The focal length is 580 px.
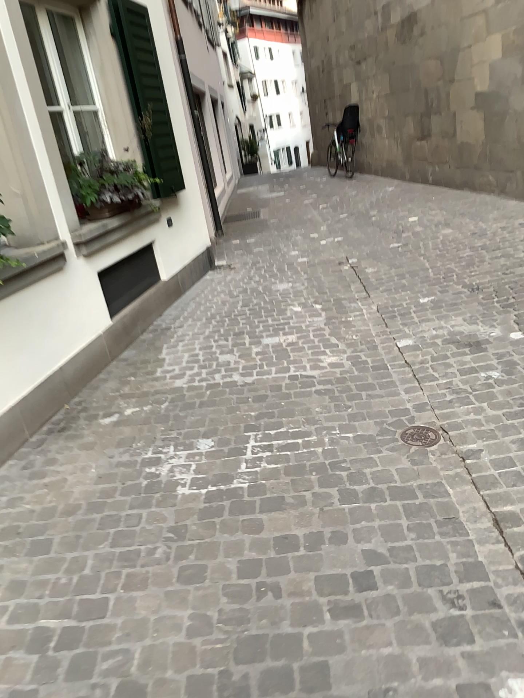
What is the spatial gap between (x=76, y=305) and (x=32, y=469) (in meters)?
1.23

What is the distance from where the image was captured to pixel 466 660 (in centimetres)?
156

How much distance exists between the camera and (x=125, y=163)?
4.30 meters

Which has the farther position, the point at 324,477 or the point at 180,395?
the point at 180,395

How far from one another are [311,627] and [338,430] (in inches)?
45.0

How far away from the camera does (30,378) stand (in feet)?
10.2

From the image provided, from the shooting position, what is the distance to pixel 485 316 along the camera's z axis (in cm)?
374

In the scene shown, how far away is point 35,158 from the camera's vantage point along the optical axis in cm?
329

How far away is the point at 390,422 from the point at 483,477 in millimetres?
562

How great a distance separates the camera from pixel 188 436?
9.42 ft

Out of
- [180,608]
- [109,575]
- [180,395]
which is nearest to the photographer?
[180,608]

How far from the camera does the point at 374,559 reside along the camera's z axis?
6.39 feet

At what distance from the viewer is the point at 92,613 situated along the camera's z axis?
1858 mm

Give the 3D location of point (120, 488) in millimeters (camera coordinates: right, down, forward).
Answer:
(-621, 614, 2506)

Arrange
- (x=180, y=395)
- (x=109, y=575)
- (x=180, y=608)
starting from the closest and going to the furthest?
(x=180, y=608) < (x=109, y=575) < (x=180, y=395)

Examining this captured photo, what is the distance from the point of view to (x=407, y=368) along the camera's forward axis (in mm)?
3277

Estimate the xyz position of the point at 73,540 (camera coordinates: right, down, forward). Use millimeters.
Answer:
(-725, 739, 2207)

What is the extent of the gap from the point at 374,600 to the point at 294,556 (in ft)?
1.06

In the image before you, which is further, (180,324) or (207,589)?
(180,324)

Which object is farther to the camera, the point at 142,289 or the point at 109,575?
the point at 142,289

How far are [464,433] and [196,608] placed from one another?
4.63 ft

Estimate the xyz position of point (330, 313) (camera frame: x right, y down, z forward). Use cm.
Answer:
(50, -25, 432)

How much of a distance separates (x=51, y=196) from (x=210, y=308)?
1692 millimetres
